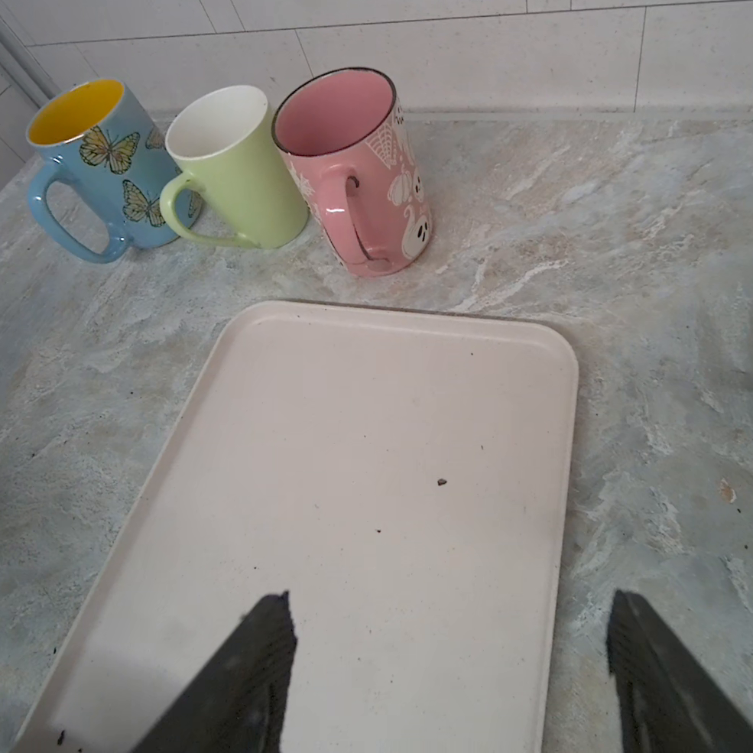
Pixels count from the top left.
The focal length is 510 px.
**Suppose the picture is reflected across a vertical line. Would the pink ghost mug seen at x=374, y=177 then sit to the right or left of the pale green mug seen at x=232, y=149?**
left

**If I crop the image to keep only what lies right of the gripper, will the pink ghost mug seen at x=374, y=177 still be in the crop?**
no

